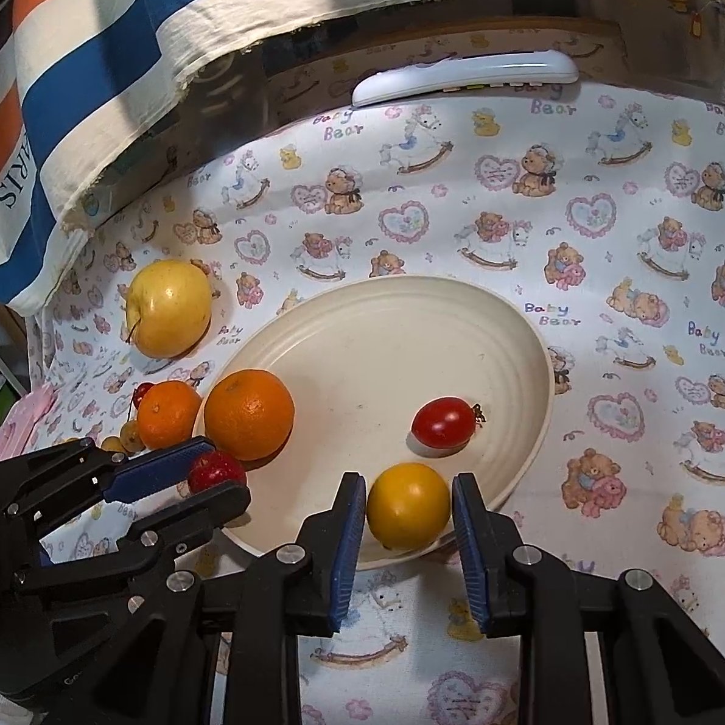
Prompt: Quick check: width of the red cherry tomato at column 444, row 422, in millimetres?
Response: The breadth of the red cherry tomato at column 444, row 422 is about 29 millimetres.

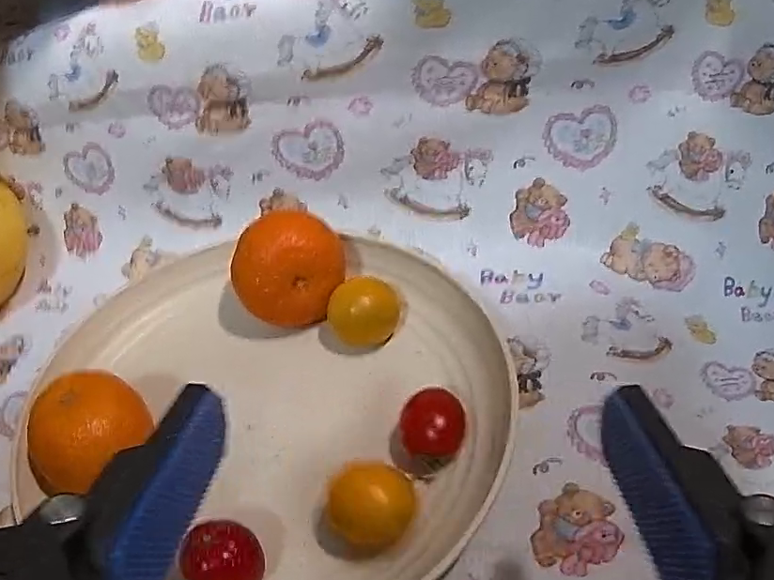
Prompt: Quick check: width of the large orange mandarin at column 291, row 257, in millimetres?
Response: The breadth of the large orange mandarin at column 291, row 257 is about 45 millimetres.

